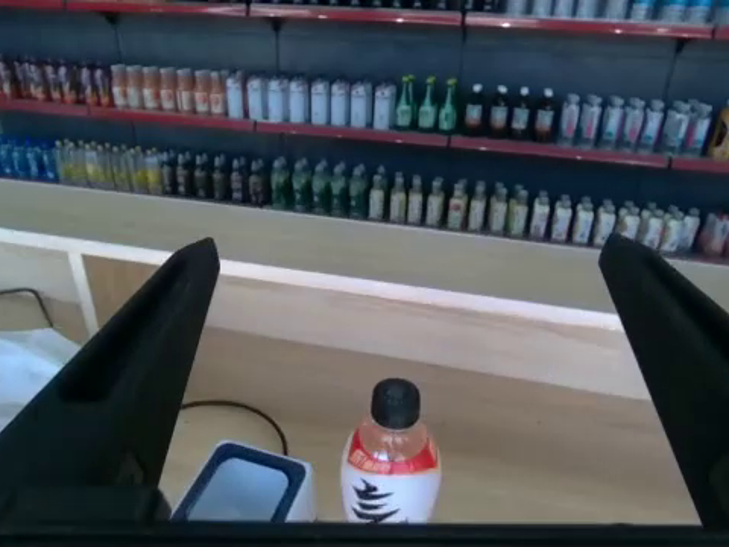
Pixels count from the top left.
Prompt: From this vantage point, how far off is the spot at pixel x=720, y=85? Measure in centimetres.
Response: roughly 172.2 cm

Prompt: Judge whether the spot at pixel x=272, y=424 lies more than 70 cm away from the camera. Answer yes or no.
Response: no

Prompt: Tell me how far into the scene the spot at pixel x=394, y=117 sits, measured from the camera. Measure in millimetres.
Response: roughly 1905 mm

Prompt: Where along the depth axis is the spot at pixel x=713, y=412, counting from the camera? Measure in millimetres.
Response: roughly 83 mm

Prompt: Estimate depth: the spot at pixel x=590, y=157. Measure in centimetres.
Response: roughly 170.1 cm

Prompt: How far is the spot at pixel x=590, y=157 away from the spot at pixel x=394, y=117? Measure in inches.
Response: roughly 28.5 in

